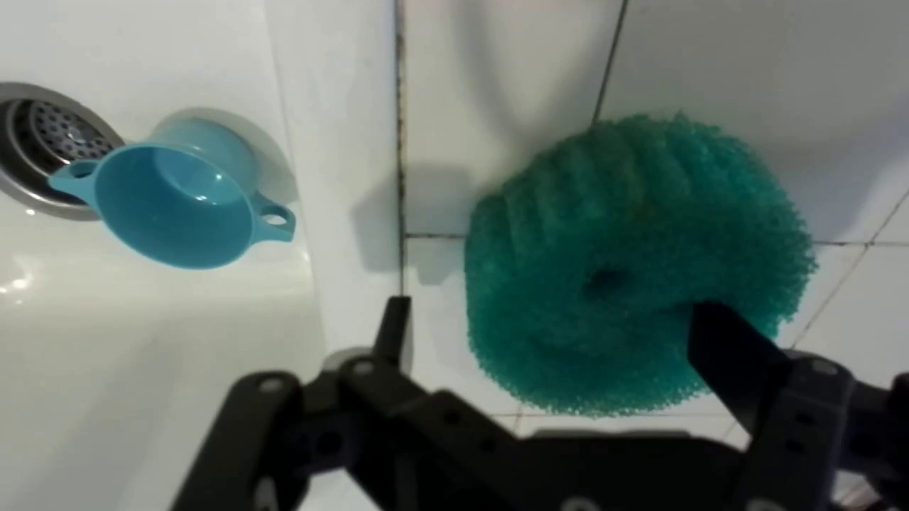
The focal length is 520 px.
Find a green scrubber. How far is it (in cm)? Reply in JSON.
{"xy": [638, 240], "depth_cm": 12.6}
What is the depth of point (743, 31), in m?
0.14
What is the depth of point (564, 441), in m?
0.09
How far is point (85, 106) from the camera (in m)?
0.34
